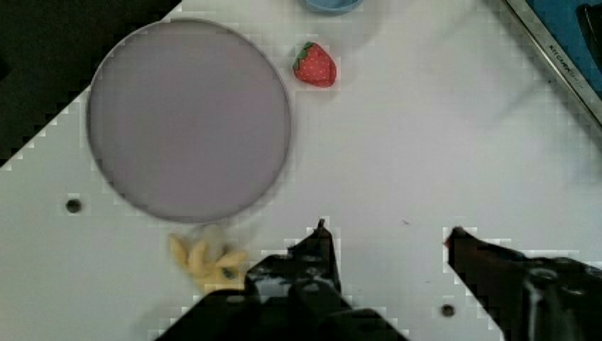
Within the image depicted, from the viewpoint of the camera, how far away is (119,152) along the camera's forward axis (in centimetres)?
52.7

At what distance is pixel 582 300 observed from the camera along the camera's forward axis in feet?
0.35

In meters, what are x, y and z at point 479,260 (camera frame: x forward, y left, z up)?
(0.154, -0.059, -0.033)

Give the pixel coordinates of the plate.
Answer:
(188, 118)

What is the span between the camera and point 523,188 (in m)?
0.56

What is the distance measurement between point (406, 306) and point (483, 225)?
14.1 centimetres

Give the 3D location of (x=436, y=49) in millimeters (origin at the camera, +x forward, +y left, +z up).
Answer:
(564, -163, 150)

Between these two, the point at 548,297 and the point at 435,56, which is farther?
the point at 435,56

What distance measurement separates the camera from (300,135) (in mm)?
560

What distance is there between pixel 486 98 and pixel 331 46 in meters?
0.21

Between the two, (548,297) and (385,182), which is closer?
(548,297)

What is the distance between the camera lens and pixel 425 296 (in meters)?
0.56

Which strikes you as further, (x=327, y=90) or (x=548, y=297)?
(x=327, y=90)

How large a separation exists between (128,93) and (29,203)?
19.5cm

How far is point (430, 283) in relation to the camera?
1.829 ft

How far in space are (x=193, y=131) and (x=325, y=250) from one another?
0.44m

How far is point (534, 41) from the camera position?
22.09 inches

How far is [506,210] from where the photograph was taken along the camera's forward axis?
1.839 feet
